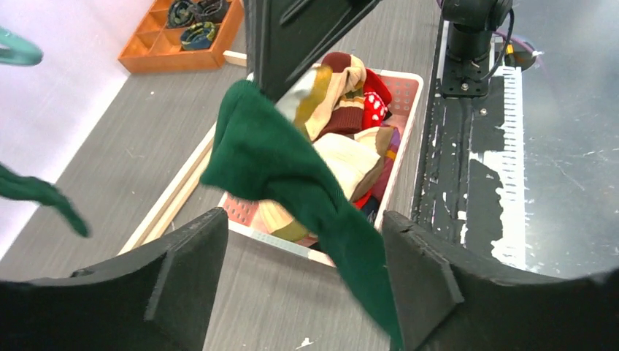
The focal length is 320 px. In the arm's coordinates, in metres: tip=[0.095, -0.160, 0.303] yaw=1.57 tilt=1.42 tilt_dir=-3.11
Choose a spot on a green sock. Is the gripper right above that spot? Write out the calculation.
Green sock: at (267, 166)
Spot straight below the gripper: (304, 215)
Offset right in the image ≈ -0.011 m
Offset up in the image ≈ 0.014 m
Image right, in the arm's axes = (cos(yaw), sin(yaw)) = (cos(1.57), sin(1.57)) = (0.001, 1.000)
Image up, in the arm's axes = (-sin(yaw), cos(yaw)) = (-1.000, 0.001)
Move = offset right × image right + offset up × image up = -0.011 × (0.001, 1.000) + 0.014 × (-1.000, 0.001) = (-0.014, -0.011) m
Goal = tip + move = (0.095, -0.160) + (-0.014, -0.011) = (0.081, -0.171) m
Distance to move = √((-0.014)² + (-0.011)²) = 0.018 m
Lined up (within 0.02 m)? 0.018 < 0.02, so yes
